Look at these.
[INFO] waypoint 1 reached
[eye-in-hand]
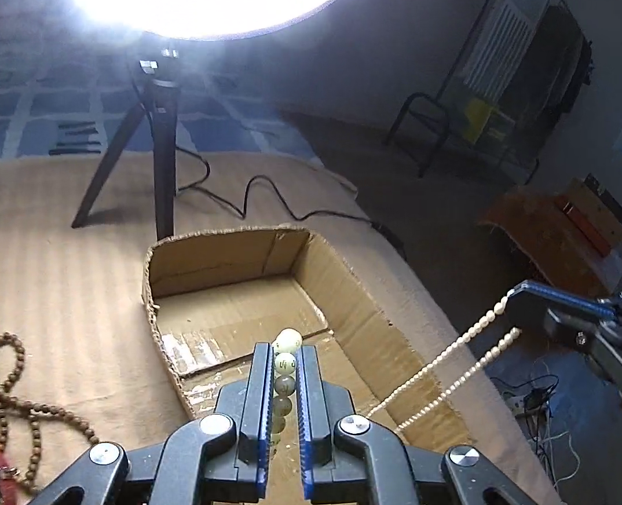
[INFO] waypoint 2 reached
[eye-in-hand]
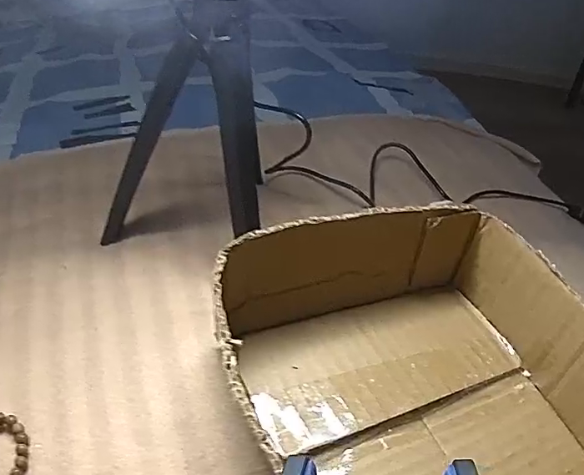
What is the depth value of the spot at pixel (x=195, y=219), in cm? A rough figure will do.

36 centimetres

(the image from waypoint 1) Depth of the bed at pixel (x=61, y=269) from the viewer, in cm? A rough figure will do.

27 centimetres

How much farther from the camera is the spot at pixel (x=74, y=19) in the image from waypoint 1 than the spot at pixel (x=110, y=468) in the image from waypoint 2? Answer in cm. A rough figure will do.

41 centimetres

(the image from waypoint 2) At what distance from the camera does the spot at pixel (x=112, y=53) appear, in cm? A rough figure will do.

69 centimetres

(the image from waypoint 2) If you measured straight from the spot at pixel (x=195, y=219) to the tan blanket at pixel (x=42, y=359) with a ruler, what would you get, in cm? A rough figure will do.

15 centimetres

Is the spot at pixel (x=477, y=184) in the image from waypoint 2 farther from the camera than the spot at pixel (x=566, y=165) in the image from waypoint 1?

no

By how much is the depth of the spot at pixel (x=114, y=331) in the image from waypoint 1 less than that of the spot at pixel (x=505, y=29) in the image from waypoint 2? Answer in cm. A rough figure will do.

143 centimetres

